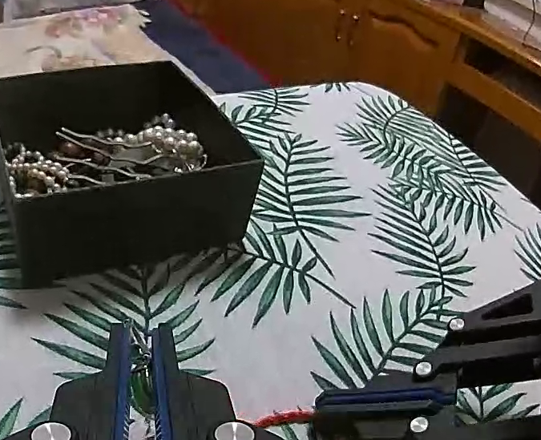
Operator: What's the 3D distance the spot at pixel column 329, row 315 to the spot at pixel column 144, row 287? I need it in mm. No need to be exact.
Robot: 99
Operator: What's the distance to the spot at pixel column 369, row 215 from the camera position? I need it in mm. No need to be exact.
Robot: 340
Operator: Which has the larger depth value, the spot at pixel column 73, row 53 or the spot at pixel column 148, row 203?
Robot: spot at pixel column 73, row 53
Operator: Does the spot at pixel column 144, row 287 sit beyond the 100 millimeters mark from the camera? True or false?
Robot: True
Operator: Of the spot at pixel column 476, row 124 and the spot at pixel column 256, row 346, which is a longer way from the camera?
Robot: spot at pixel column 476, row 124
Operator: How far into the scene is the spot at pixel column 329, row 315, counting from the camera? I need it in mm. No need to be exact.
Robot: 261
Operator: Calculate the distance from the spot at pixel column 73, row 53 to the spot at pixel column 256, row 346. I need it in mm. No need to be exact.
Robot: 1108
